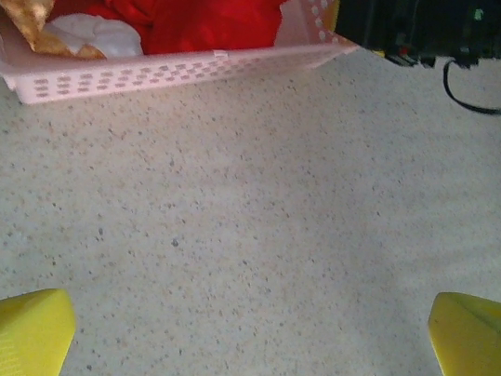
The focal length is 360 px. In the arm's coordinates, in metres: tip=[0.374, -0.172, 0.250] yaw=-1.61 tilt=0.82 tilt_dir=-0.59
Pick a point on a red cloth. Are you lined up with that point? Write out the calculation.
Red cloth: at (188, 2)
Where the gripper would land if lowered straight down: (112, 266)
Offset right in the picture ≈ 0.036 m
Offset up in the picture ≈ 0.217 m
Picture right, in the arm's axes = (cos(yaw), sin(yaw)) = (cos(-1.61), sin(-1.61)) = (-0.039, -0.999)
Picture up, in the arm's axes = (-sin(yaw), cos(yaw)) = (0.999, -0.039)
Move = offset right × picture right + offset up × picture up = 0.036 × (-0.039, -0.999) + 0.217 × (0.999, -0.039) = (0.215, -0.044) m
Target = tip + move = (0.374, -0.172) + (0.215, -0.044) = (0.589, -0.216) m
Length of the move = √(0.215² + (-0.044)²) = 0.219 m
Lined up (within 0.02 m)? 0.219 ≥ 0.02, so no
